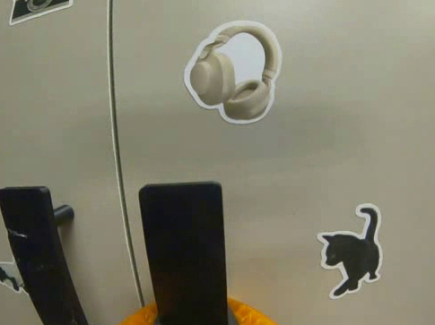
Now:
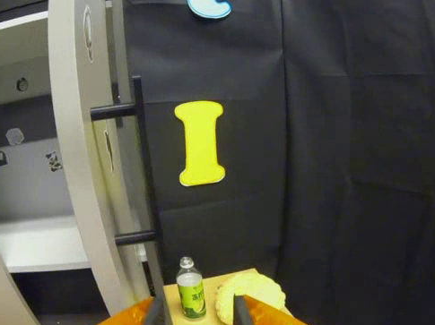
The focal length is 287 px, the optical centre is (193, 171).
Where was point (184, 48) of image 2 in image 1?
hidden
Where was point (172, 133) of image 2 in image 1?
hidden
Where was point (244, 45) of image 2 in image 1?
hidden
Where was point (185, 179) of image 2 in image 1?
hidden
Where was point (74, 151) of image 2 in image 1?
moved
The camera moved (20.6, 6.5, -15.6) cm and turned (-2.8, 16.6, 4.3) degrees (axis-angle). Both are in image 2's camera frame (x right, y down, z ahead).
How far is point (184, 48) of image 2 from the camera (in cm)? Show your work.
Match in image 1: hidden, so can't triangulate
Depth by eye: about 72.9 cm
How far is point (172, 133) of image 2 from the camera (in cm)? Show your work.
Match in image 1: hidden, so can't triangulate
Depth by eye: about 78.3 cm
